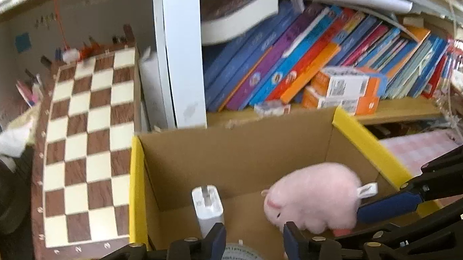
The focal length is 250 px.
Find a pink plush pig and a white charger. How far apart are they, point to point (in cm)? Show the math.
Pink plush pig: at (317, 197), depth ≈ 24.5 cm
White charger: at (207, 208), depth ≈ 25.0 cm
Difference in the image plane ≈ 11.1 cm
Depth difference = 25.0 - 24.5 = 0.5 cm
Total distance = √(difference in the image plane² + depth difference²) = √(11.1² + 0.5²) = 11.1 cm
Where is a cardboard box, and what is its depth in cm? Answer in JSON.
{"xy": [138, 190], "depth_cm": 18.6}
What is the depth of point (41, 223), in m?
0.200
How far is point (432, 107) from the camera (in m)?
0.538
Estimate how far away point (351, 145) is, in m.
0.280
